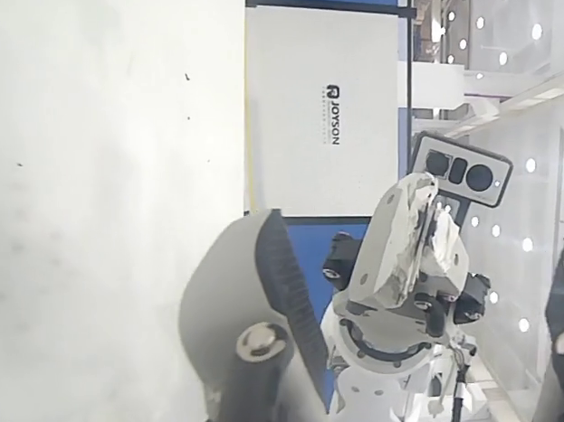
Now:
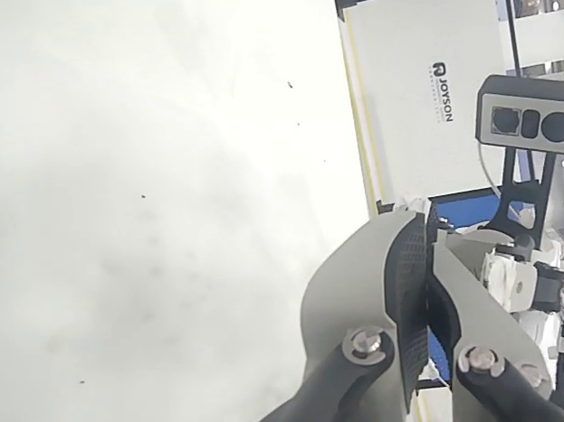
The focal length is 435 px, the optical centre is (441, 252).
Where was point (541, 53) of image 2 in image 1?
[432, 99]
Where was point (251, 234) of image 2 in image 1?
[123, 224]
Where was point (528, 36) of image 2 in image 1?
[422, 80]
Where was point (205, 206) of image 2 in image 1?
[80, 186]
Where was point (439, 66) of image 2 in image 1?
[333, 88]
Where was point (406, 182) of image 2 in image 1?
[279, 196]
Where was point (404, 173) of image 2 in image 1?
[278, 185]
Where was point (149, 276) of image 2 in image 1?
[9, 252]
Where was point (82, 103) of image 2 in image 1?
out of view
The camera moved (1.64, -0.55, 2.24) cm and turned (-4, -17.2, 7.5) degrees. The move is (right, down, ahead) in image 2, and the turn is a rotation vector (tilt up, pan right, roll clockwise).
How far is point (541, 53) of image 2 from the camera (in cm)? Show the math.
Match in image 1: (432, 99)
Lens distortion: small
Without the rotation = (432, 99) rotated by (4, 17.2, -7.5) degrees = (543, 52)
Disparity in x = 543 - 541 = 2 px, too small to triangulate
Estimated depth ≈ 559.3 cm
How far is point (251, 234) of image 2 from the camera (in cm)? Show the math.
Match in image 1: (123, 224)
Lens distortion: too large to triangulate
Estimated depth ≈ 33.7 cm
